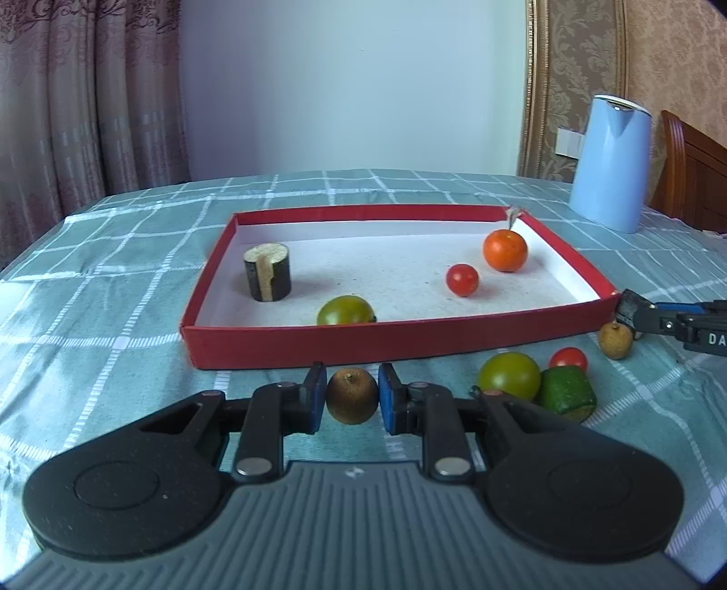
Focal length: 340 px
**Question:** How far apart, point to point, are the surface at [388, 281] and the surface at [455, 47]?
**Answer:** approx. 1.028 meters

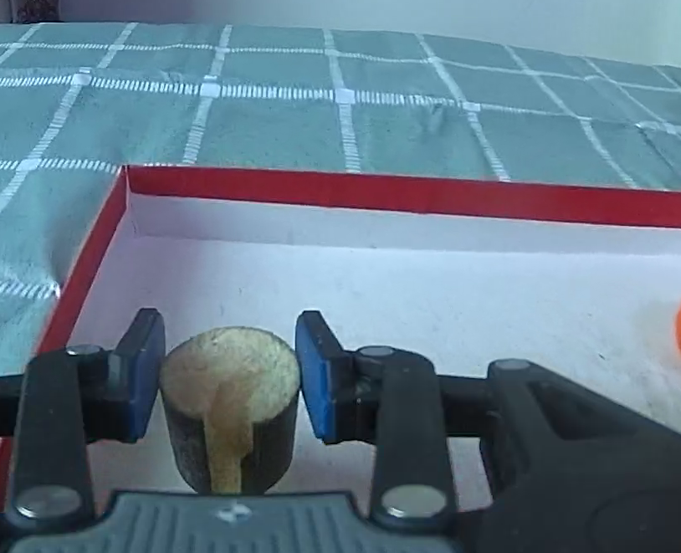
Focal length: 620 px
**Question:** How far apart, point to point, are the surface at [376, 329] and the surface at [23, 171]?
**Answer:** approx. 0.201 meters

